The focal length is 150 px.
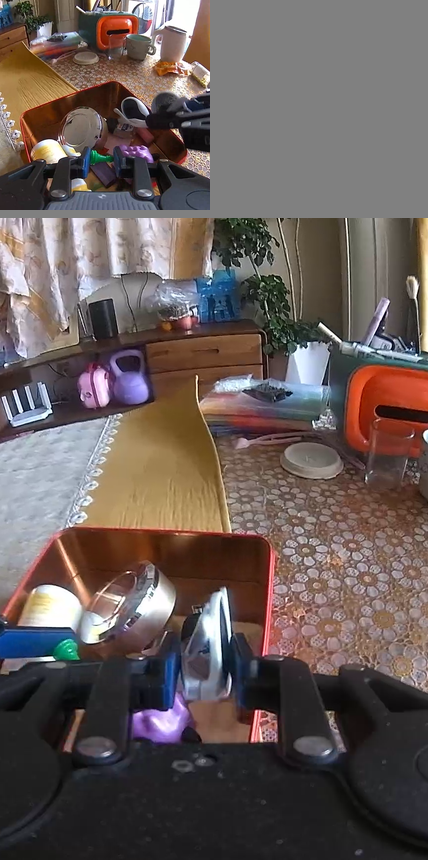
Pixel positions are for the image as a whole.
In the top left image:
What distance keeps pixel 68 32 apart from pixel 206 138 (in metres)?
1.764

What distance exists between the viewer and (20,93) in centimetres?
33.8

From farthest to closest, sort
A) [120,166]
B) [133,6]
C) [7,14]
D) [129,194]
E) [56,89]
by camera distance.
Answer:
[133,6] → [7,14] → [56,89] → [120,166] → [129,194]

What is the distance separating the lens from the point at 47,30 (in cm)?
140.5

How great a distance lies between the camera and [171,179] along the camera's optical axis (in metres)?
0.065

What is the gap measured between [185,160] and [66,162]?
0.223 metres

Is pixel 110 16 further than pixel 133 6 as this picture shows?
No

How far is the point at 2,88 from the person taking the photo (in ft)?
1.163

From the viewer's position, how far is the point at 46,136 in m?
0.240

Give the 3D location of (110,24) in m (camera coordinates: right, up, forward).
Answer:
(0.019, 0.269, 0.438)

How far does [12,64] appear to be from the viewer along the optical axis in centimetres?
43.9

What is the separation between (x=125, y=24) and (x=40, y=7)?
4.627 feet

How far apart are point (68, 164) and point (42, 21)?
165.8 centimetres

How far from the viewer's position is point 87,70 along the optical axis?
1.387 ft

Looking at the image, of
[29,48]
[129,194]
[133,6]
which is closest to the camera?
[129,194]

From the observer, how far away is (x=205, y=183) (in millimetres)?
55

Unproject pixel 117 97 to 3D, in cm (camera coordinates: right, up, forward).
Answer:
(2.3, 1.5, 28.3)

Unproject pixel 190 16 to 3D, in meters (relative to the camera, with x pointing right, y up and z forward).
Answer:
(1.520, 1.604, 1.951)

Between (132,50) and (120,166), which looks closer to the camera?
(120,166)

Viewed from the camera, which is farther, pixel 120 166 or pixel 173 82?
pixel 173 82

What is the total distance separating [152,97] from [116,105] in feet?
0.343

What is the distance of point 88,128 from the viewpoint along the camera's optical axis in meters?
0.198

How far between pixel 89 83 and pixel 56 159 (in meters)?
0.248
